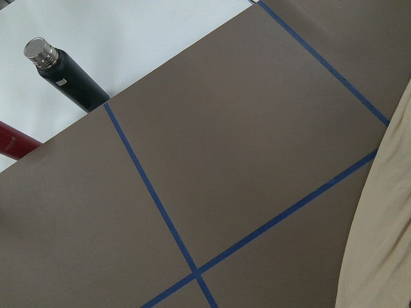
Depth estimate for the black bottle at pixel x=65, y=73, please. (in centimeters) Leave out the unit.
61.4

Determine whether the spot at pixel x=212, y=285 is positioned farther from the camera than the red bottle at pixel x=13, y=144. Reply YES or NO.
NO

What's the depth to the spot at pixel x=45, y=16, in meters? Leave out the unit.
0.898

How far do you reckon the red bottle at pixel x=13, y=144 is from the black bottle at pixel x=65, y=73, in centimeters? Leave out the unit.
20.1

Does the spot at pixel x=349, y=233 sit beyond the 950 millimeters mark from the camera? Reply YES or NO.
NO

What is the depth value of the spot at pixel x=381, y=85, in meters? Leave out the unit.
0.524

